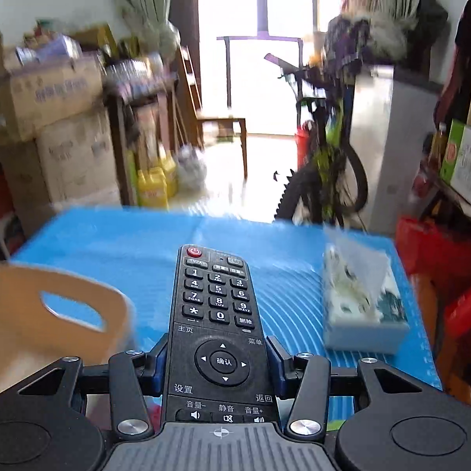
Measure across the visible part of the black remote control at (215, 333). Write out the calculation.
True size ~ 4.0 cm
Edge pixels: (169, 333), (263, 335)
Apparent size = sqrt((263 - 169)**2 + (335 - 333)**2) = 94 px
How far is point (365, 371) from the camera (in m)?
0.08
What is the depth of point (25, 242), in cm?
104.6
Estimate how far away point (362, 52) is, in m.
1.27
